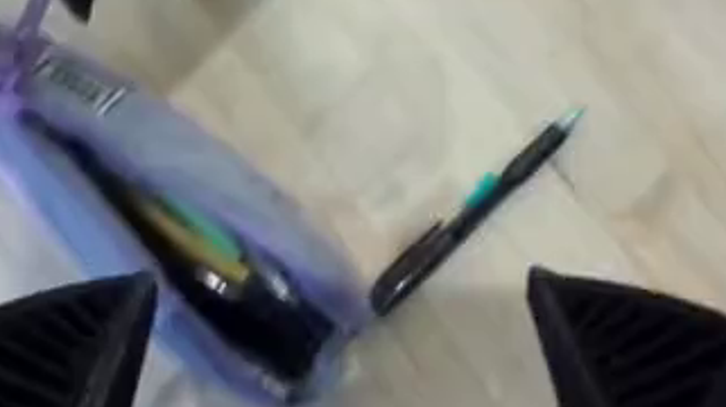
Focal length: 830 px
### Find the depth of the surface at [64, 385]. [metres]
It's 0.142m away.

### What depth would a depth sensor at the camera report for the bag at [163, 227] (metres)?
About 0.366m.

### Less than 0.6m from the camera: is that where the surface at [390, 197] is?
Yes

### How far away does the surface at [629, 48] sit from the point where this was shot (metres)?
The surface at [629, 48] sits about 0.418m away.

